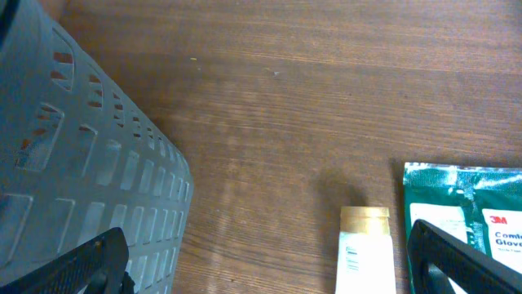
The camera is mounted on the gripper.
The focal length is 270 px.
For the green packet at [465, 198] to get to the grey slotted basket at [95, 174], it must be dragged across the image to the left.
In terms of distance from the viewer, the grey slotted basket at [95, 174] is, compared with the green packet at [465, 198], closer.
